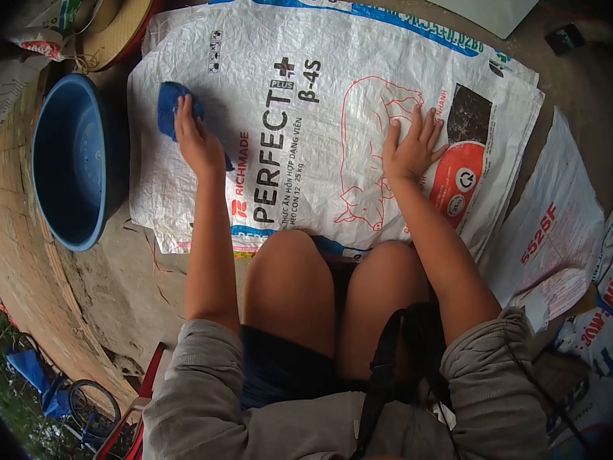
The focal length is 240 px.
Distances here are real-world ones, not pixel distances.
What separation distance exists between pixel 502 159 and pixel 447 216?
0.622ft

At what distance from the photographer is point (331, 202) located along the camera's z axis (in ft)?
1.430

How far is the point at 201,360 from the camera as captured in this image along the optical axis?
216mm

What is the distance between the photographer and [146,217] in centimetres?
42.3

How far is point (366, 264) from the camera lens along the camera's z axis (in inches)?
16.88

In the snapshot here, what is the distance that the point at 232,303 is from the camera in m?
0.346

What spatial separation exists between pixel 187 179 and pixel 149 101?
18.8 cm

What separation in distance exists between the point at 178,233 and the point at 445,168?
569mm

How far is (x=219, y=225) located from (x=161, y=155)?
0.719 ft

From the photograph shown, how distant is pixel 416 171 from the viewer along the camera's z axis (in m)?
0.385

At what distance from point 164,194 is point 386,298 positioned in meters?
0.468

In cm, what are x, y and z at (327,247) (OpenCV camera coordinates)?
(4.3, 3.6, 48.1)

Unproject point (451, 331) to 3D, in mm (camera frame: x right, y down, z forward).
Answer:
(166, 117, 216)

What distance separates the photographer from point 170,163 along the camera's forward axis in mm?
405

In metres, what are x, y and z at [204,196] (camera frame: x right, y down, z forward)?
(-0.157, -0.051, 0.336)

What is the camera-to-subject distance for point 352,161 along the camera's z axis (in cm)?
41.1

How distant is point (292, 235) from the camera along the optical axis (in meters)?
0.426

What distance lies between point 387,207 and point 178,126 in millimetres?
401
